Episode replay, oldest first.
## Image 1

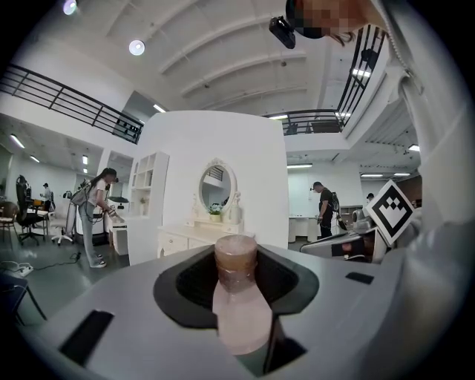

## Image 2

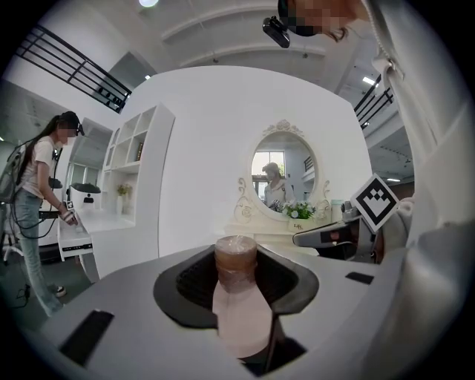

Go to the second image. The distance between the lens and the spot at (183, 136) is 3.1 ft.
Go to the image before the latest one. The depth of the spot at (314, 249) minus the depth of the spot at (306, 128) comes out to -8.5 ft.
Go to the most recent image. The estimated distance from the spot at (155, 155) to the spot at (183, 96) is 2.8 ft.
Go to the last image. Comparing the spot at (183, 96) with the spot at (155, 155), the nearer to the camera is the spot at (155, 155).
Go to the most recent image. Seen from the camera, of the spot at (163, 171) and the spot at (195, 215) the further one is the spot at (163, 171).
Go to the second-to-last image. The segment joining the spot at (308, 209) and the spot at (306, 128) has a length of 8.1 ft.
